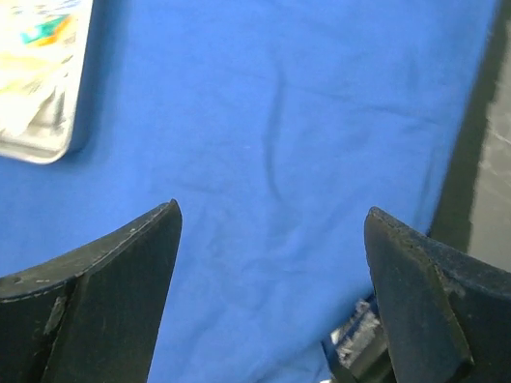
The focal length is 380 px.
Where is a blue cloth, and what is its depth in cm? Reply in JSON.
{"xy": [282, 75], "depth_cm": 39.1}
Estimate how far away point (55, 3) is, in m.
0.40
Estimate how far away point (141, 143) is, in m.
0.41
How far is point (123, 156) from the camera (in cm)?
41.3
